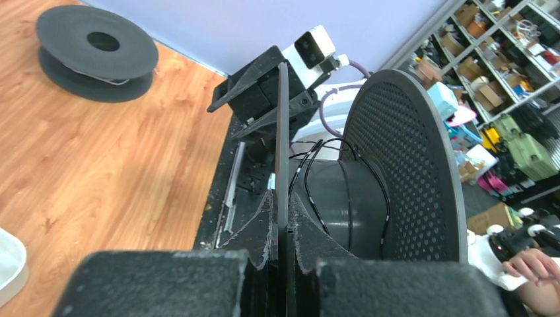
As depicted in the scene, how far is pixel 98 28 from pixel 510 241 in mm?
970

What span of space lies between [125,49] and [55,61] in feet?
0.412

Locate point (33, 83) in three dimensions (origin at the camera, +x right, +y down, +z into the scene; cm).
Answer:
(-44.4, -13.7, 49.8)

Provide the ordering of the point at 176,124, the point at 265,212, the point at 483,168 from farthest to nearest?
1. the point at 483,168
2. the point at 176,124
3. the point at 265,212

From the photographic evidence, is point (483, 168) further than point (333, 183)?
Yes

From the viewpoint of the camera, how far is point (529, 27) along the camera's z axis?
12.201 ft

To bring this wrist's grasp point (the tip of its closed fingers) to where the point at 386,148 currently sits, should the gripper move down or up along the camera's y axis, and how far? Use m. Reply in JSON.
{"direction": "up", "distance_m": 0.025}

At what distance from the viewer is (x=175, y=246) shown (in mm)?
473

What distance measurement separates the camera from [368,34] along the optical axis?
753mm

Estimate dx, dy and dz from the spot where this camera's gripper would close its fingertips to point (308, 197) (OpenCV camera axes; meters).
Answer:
(0.015, 0.004, 0.022)

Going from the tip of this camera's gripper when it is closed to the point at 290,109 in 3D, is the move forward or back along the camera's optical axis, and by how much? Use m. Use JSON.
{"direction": "forward", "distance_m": 0.222}

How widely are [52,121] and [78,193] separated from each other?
0.146 metres

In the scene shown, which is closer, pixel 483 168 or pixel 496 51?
pixel 483 168

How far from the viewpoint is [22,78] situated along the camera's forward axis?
493 millimetres

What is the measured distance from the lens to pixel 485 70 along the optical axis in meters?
4.059

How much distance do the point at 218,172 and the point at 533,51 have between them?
4676 mm

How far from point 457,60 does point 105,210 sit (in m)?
5.040

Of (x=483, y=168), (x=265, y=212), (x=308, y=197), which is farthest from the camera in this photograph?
(x=483, y=168)

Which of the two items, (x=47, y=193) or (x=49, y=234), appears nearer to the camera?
(x=49, y=234)

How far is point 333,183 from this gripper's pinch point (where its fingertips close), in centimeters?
4.1

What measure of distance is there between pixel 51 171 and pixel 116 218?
12.2 centimetres

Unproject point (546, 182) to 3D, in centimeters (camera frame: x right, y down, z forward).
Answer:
(304.9, 25.1, 329.6)

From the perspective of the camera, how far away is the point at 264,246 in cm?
7.7

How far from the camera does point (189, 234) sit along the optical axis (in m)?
0.497

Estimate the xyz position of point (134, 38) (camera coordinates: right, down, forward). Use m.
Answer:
(-0.316, -0.257, 0.593)

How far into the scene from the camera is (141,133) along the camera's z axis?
556mm

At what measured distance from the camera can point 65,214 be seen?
0.415 m
